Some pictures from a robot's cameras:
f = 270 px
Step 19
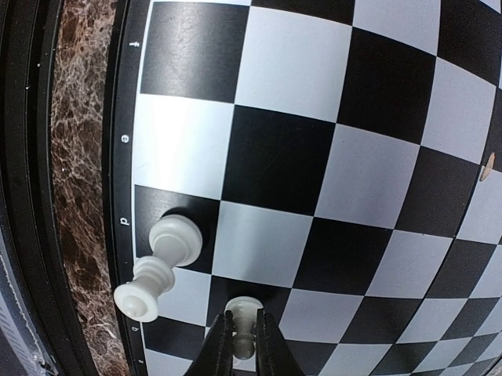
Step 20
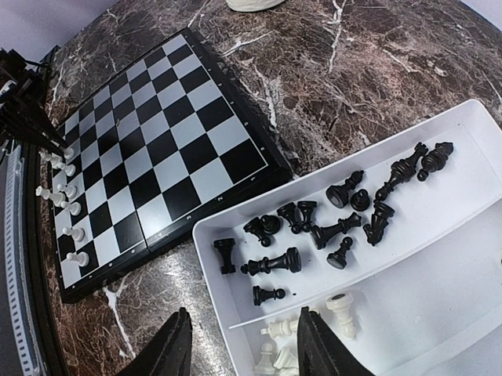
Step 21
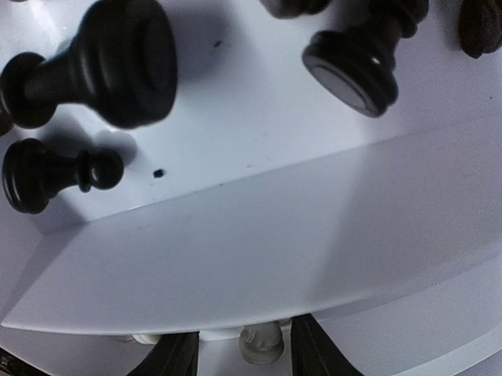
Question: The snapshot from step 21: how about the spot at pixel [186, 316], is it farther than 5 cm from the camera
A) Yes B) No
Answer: A) Yes

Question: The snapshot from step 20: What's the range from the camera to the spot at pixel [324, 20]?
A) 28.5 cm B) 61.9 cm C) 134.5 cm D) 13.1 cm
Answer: A) 28.5 cm

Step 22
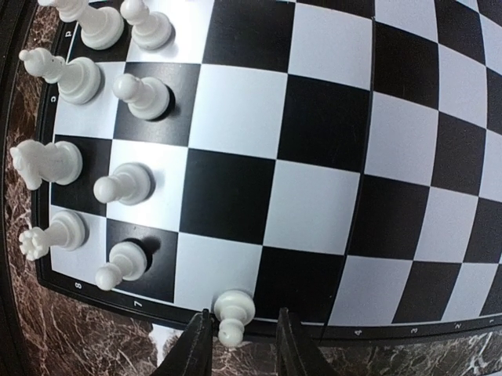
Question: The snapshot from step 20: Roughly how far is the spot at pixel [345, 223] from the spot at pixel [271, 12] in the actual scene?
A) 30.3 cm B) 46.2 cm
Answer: A) 30.3 cm

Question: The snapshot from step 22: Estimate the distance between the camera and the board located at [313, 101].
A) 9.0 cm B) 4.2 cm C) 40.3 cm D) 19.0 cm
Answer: A) 9.0 cm

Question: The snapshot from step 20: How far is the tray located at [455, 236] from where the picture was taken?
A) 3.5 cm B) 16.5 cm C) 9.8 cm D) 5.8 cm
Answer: B) 16.5 cm

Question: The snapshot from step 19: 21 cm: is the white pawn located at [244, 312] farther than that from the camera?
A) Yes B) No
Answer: B) No

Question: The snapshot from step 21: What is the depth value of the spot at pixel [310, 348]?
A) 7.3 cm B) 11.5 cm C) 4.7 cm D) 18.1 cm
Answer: A) 7.3 cm

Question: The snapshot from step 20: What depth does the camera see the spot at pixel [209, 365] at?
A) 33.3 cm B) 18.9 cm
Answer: B) 18.9 cm

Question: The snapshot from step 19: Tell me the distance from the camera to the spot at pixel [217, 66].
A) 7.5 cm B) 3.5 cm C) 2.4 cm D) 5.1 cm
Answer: A) 7.5 cm

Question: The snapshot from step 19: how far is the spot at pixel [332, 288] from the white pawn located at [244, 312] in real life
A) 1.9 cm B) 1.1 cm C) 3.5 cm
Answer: C) 3.5 cm

